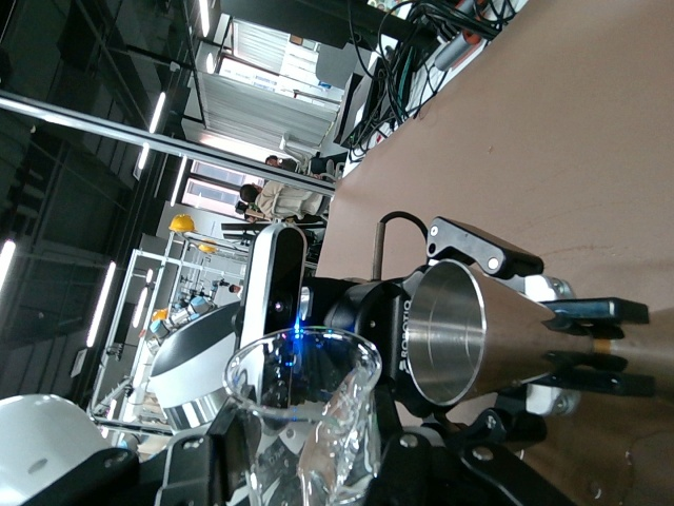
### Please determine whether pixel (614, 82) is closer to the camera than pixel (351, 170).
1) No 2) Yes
2

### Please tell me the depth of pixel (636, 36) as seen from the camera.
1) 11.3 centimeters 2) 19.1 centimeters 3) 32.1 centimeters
3

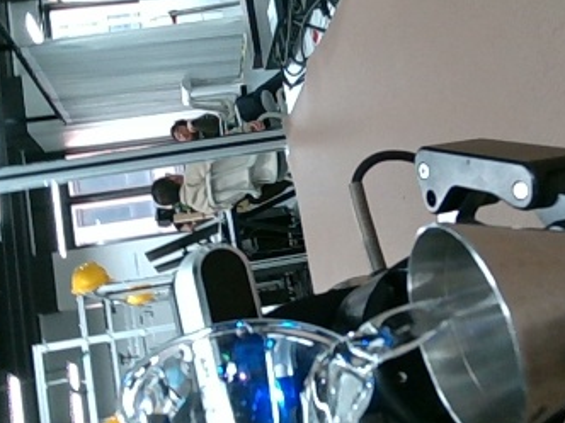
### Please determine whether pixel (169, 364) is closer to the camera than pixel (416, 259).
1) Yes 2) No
1

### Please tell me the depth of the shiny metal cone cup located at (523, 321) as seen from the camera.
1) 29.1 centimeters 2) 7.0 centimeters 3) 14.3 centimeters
3

